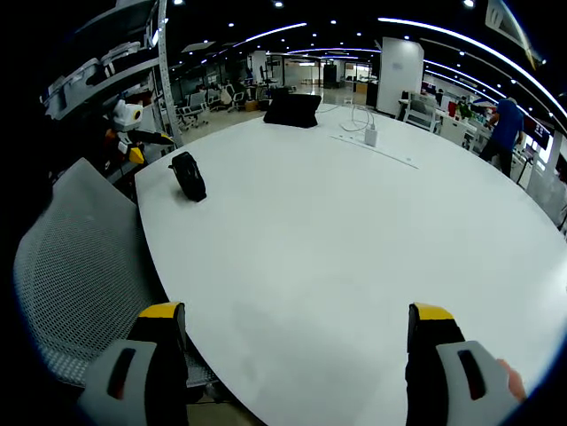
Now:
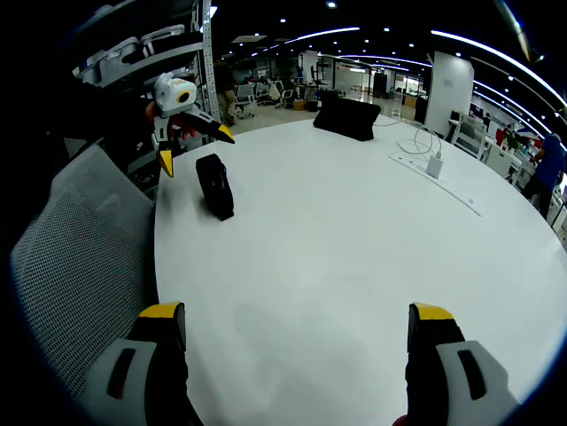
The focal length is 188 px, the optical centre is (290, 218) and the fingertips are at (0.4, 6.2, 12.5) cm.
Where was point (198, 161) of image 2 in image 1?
[173, 159]
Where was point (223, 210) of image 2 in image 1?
[199, 194]
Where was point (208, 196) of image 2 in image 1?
[184, 186]
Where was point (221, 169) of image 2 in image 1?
[194, 163]
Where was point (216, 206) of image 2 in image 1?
[192, 192]
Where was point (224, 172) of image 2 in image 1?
[196, 165]
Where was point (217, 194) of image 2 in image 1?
[192, 184]
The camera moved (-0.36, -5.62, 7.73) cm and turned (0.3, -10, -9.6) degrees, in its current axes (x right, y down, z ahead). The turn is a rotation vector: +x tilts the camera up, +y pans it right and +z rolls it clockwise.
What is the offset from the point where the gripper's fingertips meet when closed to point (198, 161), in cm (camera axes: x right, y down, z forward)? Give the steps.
Match in image 1: (173, 159)
Lens distortion: too large to triangulate
Depth by eye ≈ 27.2 cm
Right of the camera ≈ -15.0 cm
Down from the camera ≈ -9.2 cm
From the fingertips = (right, down, depth) - fingertips = (-15.0, -9.2, 27.2) - (0.4, 6.2, 12.5) = (-15.4, -15.4, 14.7) cm
If I closed now, would that point be between the fingertips? no
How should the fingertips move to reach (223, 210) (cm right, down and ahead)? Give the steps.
Match in image 1: (199, 194)
Lens distortion: too large to triangulate
Depth by eye ≈ 28.3 cm
Right of the camera ≈ -10.5 cm
Down from the camera ≈ -1.2 cm
From the fingertips = (right, down, depth) - fingertips = (-10.5, -1.2, 28.3) - (0.4, 6.2, 12.5) = (-10.9, -7.4, 15.8) cm
If I closed now, would that point be between the fingertips? no
